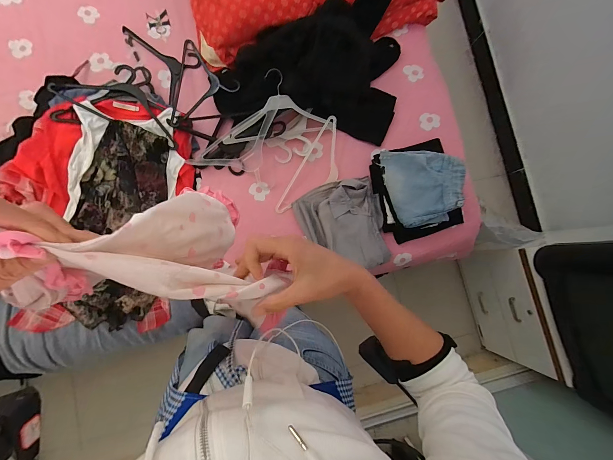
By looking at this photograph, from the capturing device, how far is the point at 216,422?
0.229 meters

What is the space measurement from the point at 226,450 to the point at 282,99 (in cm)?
88.7

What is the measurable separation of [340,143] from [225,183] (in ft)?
1.462

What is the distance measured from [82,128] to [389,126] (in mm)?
1022

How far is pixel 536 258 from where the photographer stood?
1.040m

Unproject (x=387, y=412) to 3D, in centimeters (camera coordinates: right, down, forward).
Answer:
(35.5, 79.8, 120.6)

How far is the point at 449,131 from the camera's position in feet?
3.379

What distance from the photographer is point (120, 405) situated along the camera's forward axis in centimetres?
124.3

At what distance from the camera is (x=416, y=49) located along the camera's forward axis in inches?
41.42

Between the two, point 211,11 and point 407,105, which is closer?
point 211,11

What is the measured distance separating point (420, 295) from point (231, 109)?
1666mm

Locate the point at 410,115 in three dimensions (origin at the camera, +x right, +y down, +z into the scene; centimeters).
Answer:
(39.5, -43.6, 104.6)

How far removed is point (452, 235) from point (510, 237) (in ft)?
1.159

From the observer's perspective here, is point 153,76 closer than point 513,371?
Yes

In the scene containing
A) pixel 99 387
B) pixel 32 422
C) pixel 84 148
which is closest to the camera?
pixel 32 422

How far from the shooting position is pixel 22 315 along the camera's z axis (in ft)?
2.590

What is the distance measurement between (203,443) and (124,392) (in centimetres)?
141.6

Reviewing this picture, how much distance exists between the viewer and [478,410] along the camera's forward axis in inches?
11.35

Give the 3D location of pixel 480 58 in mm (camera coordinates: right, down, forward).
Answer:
(1046, -1034, 1658)

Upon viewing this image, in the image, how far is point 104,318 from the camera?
817mm

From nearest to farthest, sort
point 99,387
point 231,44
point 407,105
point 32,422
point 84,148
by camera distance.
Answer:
point 32,422 → point 84,148 → point 231,44 → point 407,105 → point 99,387

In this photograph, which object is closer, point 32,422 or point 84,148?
point 32,422

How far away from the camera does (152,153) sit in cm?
88.7
